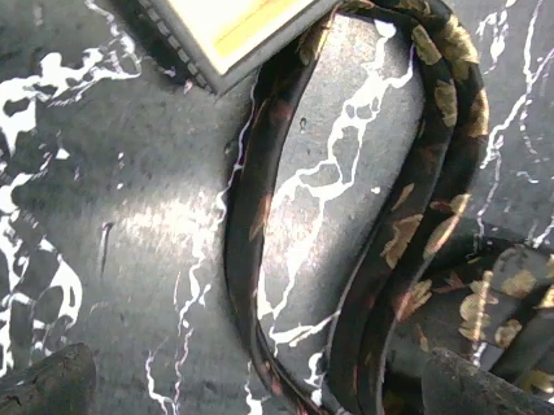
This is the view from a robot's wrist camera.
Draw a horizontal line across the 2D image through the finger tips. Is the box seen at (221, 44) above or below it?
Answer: above
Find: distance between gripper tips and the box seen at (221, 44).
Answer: 0.103m
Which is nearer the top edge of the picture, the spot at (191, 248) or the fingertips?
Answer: the spot at (191, 248)
